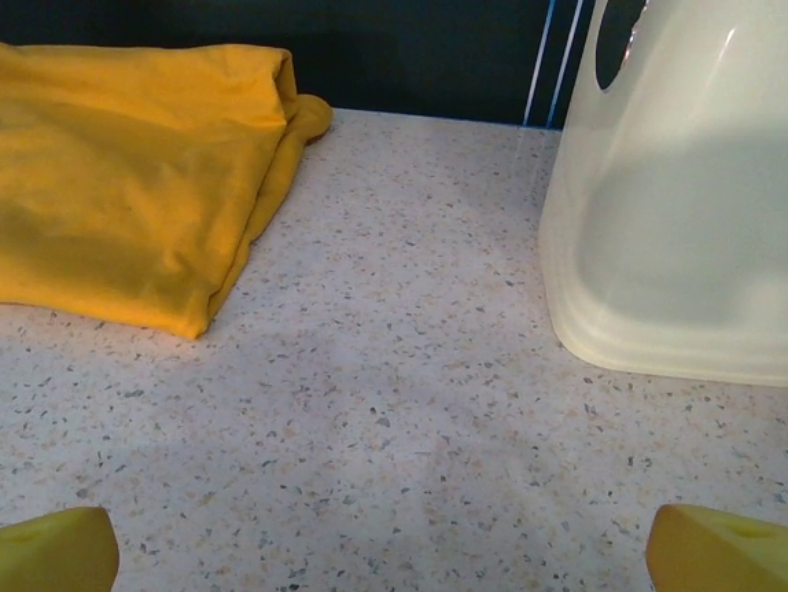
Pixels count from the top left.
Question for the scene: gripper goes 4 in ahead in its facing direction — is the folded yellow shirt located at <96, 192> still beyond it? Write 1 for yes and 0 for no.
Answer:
1
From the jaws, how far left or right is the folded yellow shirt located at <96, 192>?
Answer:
0.152 m left.
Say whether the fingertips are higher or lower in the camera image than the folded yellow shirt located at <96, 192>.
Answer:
Lower.
